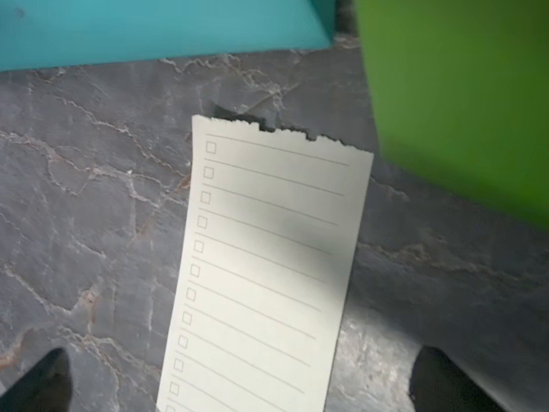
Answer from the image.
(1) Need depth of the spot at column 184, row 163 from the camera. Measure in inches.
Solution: 6.5
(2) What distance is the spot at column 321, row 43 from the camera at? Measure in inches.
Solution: 5.2
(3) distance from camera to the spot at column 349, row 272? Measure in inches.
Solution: 5.7
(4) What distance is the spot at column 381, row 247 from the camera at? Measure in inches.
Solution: 5.5
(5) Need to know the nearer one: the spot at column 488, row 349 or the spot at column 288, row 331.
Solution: spot at column 488, row 349
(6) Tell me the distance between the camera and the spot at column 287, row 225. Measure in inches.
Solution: 5.9
